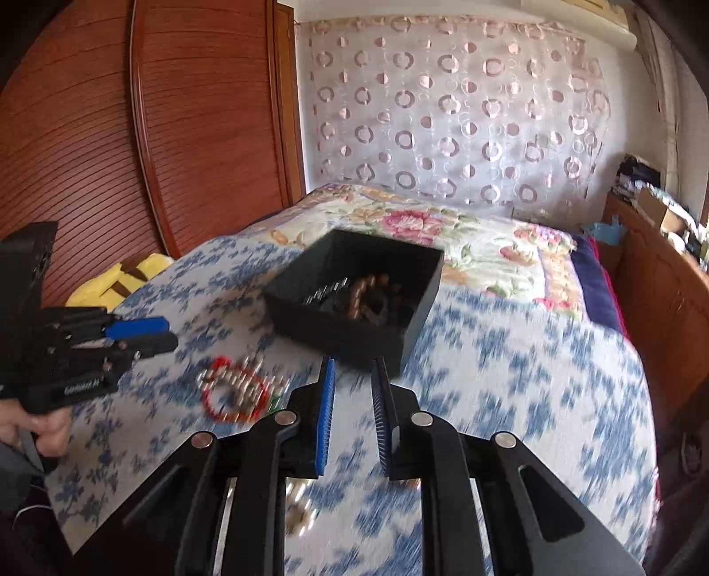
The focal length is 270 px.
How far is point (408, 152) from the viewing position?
1.79 m

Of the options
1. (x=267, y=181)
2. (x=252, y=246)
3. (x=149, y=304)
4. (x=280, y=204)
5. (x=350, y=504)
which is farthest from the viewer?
(x=280, y=204)

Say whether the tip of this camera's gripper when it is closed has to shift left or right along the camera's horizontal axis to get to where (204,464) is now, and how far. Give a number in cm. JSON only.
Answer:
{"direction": "left", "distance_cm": 4.0}

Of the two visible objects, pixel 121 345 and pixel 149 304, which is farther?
pixel 149 304

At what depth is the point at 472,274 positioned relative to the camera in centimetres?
80.0

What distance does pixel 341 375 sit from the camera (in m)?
0.22

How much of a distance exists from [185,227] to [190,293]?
28.15 inches

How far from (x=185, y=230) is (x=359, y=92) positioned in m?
1.65

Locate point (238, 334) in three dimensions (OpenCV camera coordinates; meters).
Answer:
(-0.115, 0.036, 0.257)

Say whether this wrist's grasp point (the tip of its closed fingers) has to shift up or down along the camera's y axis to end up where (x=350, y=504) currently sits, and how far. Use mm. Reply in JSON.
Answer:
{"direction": "down", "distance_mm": 92}

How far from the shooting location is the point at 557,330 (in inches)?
9.15

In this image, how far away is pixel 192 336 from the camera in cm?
25.6

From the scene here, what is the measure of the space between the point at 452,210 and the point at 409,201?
22.7 centimetres

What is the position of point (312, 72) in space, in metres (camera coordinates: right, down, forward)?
(-0.326, -1.822, 1.624)

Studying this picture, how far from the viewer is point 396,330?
17.5cm

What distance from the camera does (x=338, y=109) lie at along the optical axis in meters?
1.77

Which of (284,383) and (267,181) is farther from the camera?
(267,181)

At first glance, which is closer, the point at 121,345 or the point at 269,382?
the point at 121,345

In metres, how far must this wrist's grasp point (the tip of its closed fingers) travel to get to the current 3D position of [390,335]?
0.06

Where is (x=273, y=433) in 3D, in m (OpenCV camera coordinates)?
(-0.022, 0.038, 0.068)

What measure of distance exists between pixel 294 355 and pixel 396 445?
0.17 m

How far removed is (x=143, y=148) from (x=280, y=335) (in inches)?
33.23

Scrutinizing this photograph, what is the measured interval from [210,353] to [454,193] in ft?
6.60

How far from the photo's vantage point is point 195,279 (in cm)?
34.4

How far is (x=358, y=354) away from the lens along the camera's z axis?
0.21 m

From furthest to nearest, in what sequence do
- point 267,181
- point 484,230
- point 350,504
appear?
point 267,181
point 484,230
point 350,504

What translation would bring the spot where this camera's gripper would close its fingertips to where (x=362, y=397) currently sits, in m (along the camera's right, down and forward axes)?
(0.006, 0.039, 0.070)
